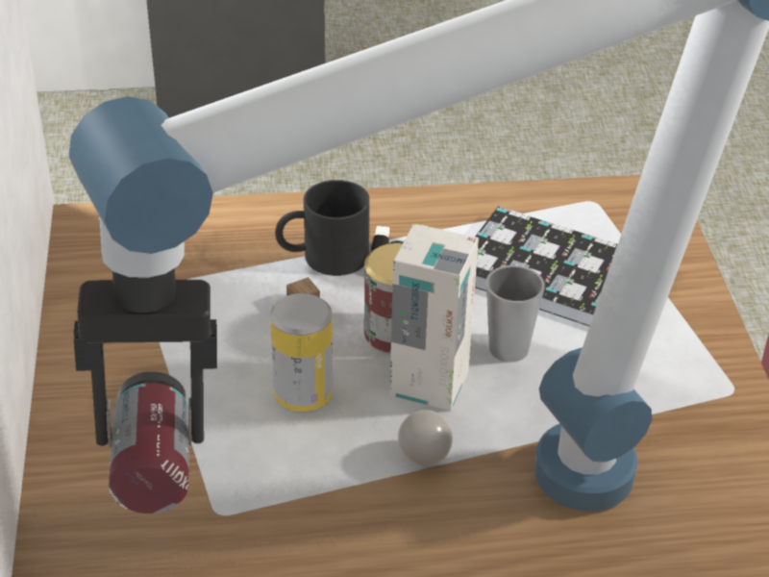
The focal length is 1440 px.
**Camera distance of the mug at (332, 236) in feet?**
5.6

**Of the point at (609, 434) and the jar at (150, 443), which one is farther from the camera?**
point at (609, 434)

**From where this photo was taken, how far away is the plug at (380, 238) in feet?**
5.9

**how far away is the point at (234, 191) from the camera in this shot
(Unit: feet)**
11.3

**Is the distance from the camera to the point at (346, 173) smaller than the distance from the camera to the cup at (512, 311)? Reply YES or NO.**
NO.

**What's the range from the camera to the point at (334, 183) in feet?**
5.8

